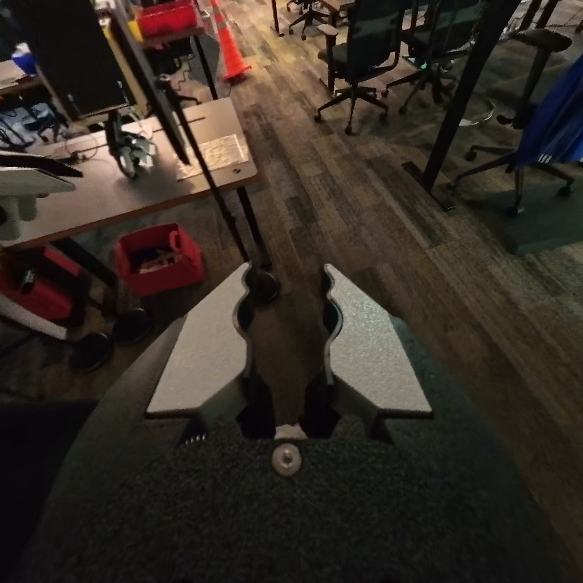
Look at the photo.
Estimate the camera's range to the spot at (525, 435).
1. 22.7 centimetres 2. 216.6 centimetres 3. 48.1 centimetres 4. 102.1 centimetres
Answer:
4
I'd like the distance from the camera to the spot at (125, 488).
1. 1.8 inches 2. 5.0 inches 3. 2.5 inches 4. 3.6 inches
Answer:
1
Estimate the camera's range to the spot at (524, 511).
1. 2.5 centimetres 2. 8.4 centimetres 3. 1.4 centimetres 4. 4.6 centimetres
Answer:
4
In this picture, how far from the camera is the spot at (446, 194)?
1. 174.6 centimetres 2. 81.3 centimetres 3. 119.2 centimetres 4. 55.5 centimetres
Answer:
1
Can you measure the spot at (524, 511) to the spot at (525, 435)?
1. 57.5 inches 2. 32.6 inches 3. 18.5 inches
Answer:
1
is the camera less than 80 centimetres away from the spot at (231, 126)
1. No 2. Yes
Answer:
1
